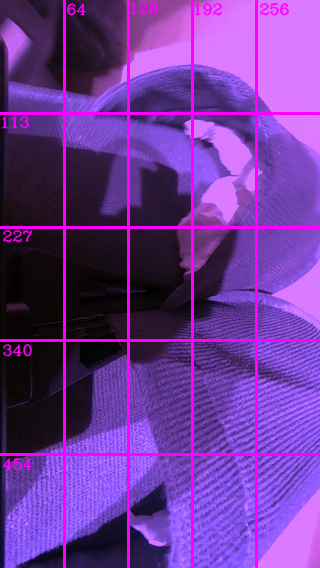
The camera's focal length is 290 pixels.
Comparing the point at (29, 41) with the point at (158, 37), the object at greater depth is the point at (158, 37).
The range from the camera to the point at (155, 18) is 42.0 cm.
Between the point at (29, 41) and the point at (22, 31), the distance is 0.9 cm.
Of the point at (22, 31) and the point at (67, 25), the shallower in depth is the point at (22, 31).
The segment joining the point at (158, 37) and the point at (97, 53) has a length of 10.2 cm.
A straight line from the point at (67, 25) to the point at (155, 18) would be 16.5 cm long.
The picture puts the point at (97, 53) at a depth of 38.8 cm.
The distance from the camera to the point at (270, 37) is 37.4 cm.
